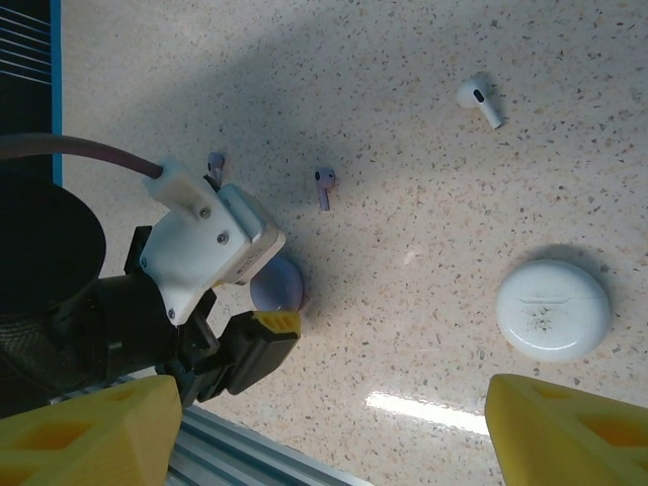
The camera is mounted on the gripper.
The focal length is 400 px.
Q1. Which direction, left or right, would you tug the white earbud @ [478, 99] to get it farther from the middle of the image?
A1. Right

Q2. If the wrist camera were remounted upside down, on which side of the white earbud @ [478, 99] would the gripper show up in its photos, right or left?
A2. Right

